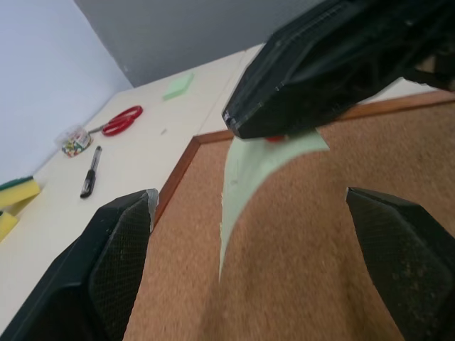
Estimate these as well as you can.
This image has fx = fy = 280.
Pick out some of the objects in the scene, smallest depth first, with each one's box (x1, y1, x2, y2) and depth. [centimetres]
cork board: [124, 104, 455, 341]; 16.7 cm
black pen: [80, 146, 102, 198]; 39.6 cm
yellow sponge: [0, 177, 40, 208]; 44.2 cm
clear plastic container: [55, 125, 93, 157]; 53.3 cm
red scissors: [88, 106, 143, 136]; 54.8 cm
green sticky note: [163, 73, 194, 101]; 55.2 cm

